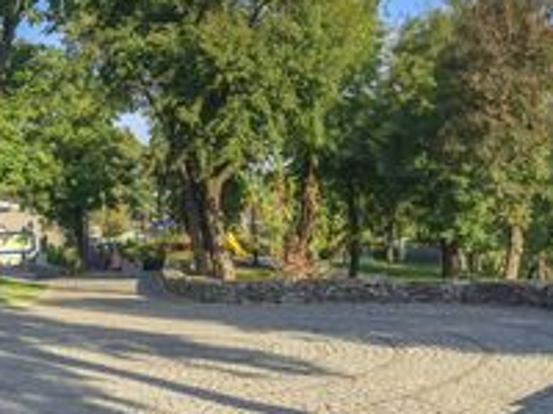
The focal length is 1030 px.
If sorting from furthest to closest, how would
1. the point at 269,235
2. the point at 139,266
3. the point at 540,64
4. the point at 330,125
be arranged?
1. the point at 139,266
2. the point at 269,235
3. the point at 330,125
4. the point at 540,64

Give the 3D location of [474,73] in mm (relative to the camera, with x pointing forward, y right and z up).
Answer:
(29466, 5753, 3901)

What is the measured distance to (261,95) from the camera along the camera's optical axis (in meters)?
30.1

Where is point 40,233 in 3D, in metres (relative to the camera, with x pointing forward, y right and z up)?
(72.00, -16.32, -1.75)

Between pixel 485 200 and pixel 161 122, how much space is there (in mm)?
11054

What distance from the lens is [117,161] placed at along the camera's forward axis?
4766cm

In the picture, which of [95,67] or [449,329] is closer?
[449,329]

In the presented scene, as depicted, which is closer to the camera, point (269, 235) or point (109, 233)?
point (269, 235)

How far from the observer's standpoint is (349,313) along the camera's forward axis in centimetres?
2398

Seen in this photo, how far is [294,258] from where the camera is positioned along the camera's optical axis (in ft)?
103

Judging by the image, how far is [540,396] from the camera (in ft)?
41.3

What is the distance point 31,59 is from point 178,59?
4.41 metres

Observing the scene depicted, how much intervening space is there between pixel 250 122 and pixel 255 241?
1855 cm

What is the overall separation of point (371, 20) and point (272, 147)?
5829 millimetres

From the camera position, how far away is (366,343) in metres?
18.1

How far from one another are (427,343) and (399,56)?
2166cm

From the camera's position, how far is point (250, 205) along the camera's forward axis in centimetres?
4351

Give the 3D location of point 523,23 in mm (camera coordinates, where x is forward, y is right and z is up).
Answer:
(29055, 7122, 5288)

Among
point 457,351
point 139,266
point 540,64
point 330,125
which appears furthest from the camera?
point 139,266

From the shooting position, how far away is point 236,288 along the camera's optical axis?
95.3 feet

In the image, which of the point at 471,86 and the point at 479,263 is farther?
the point at 479,263

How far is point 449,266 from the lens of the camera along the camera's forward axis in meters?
41.1

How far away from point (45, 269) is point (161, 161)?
1889 centimetres
